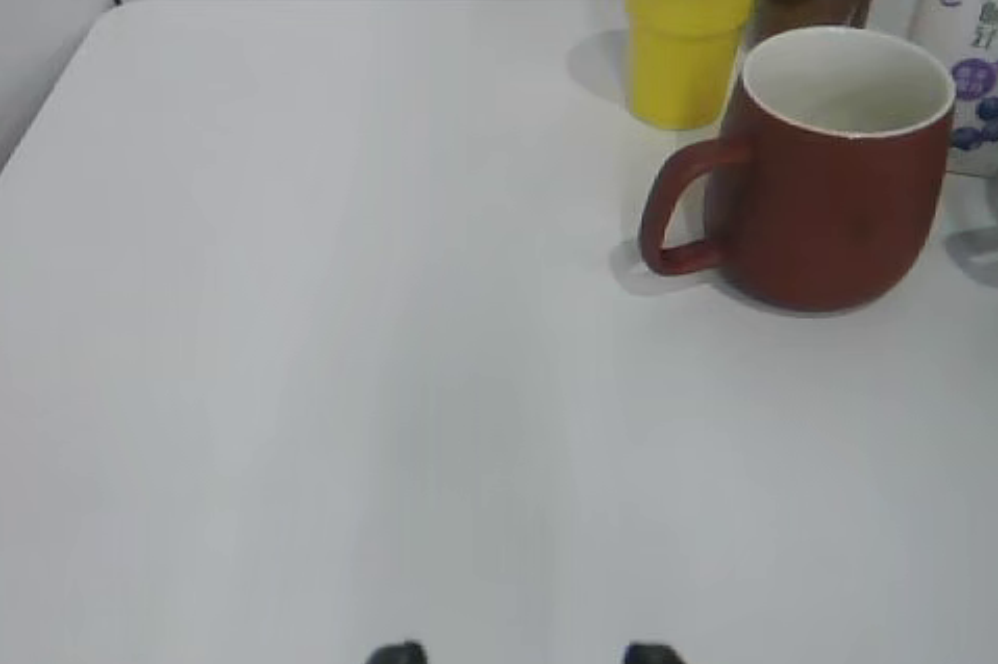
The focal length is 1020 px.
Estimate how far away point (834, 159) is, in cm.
36.5
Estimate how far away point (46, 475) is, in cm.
37.2
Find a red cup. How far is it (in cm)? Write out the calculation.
Pixel: (821, 198)
Endpoints: (765, 301), (839, 28)
Apparent size = sqrt((839 - 765)^2 + (301 - 28)^2) = 283 px
Physical size ≈ 11.0 cm
Distance = focal length * physical size / apparent size = 1020 * 11.0 / 283 = 39.6 cm
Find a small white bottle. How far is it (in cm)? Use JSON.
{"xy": [988, 30], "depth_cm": 42.8}
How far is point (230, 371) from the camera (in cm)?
40.6
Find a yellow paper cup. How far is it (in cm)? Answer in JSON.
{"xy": [688, 26], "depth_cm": 46.5}
